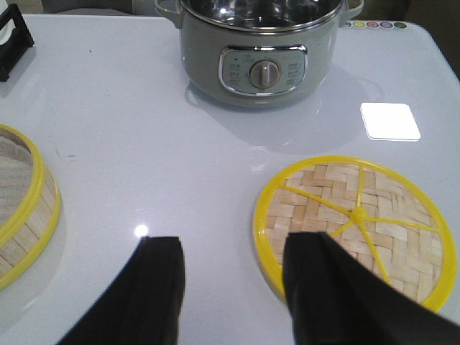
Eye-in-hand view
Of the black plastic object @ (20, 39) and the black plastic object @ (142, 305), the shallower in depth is the black plastic object @ (142, 305).
